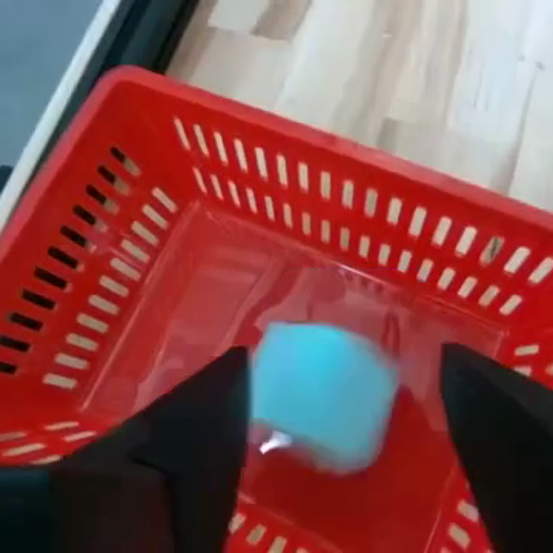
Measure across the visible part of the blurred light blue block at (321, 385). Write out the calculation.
Physical size ≈ 3.5 cm
Edge pixels: (299, 445), (342, 330)
Size in pixels = √((342 - 299)² + (445 - 330)²) = 123 px
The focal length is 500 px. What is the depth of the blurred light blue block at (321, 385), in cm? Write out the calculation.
Depth = focal length × physical size / size in pixels = 500 × 3.5 / 123 = 14.2 cm
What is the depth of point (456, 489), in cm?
15.3
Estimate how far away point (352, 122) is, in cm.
19.7
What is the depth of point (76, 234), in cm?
16.0
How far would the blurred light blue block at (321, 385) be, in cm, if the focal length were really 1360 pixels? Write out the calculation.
Depth = focal length × physical size / size in pixels = 1360 × 3.5 / 123 = 38.7 cm
